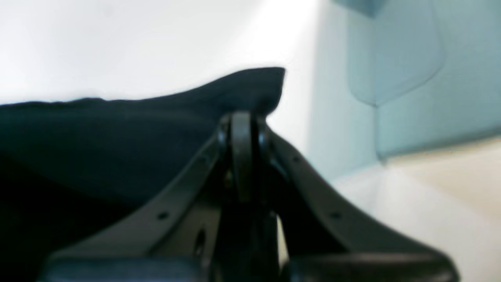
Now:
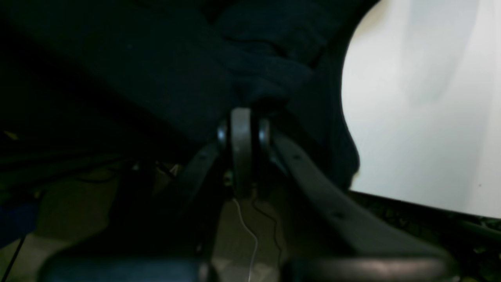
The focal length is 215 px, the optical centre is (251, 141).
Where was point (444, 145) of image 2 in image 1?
out of view
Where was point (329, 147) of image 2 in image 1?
out of view
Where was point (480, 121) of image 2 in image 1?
out of view
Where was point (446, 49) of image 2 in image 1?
out of view
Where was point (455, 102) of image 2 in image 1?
out of view
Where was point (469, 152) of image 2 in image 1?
out of view
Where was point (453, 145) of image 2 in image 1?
out of view
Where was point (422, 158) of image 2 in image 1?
out of view
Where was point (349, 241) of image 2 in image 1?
on the gripper
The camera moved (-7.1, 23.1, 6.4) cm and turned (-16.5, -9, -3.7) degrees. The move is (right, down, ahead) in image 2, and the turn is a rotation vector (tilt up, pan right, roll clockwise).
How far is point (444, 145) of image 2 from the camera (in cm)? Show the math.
Same point in image 1: out of view, so can't triangulate
Depth ~ 20.7 cm
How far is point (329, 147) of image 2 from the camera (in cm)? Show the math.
Same point in image 1: out of view, so can't triangulate
Depth ~ 16.9 cm
